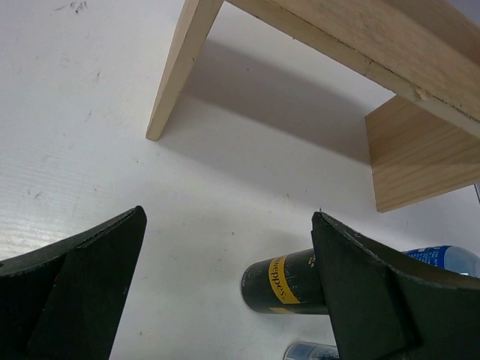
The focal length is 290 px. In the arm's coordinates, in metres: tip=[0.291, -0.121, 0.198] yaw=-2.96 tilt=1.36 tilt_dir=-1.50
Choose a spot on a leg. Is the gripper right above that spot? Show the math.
Leg: at (199, 13)
Going straight down, the gripper lands at: (147, 269)
Gap right in the picture ≈ -0.027 m, ignoring height (the point only appears right of the landing spot because of the viewpoint)
Gap up in the picture ≈ 0.142 m
Picture right, in the arm's axes = (cos(yaw), sin(yaw)) = (cos(-2.96), sin(-2.96)) = (-0.984, -0.181)
Picture up, in the arm's axes = (-sin(yaw), cos(yaw)) = (0.181, -0.984)
Move = gap right · picture right + gap up · picture up = -0.027 · (-0.984, -0.181) + 0.142 · (0.181, -0.984) = (0.052, -0.135) m
Target = tip + move = (0.291, -0.121) + (0.052, -0.135) = (0.343, -0.256) m
Distance to move = √(0.052² + (-0.135)²) = 0.145 m
Lined up (within 0.02 m)? 0.145 ≥ 0.02, so no
